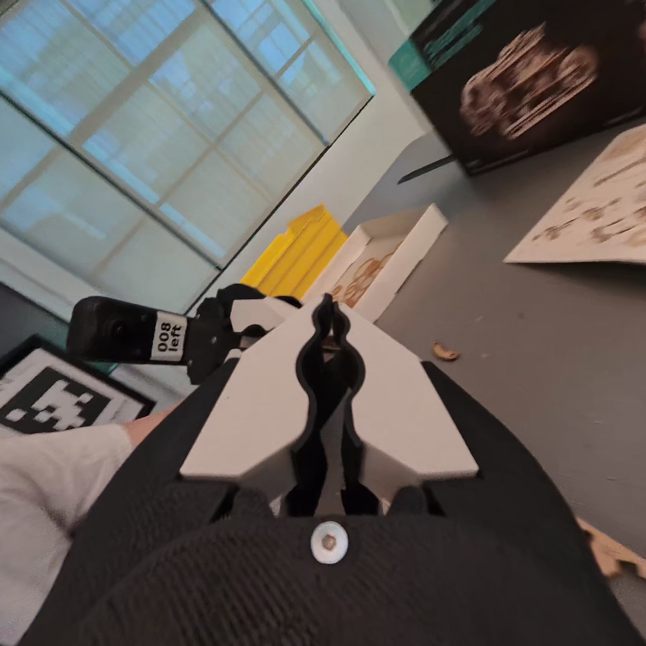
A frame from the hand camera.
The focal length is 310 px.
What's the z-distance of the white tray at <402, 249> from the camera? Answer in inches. 14.2 inches.
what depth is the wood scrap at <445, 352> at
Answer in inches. 9.8 inches.
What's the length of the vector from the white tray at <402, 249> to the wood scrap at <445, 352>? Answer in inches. 6.2 inches.
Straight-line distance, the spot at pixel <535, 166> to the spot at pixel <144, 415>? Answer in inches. 37.0 inches.
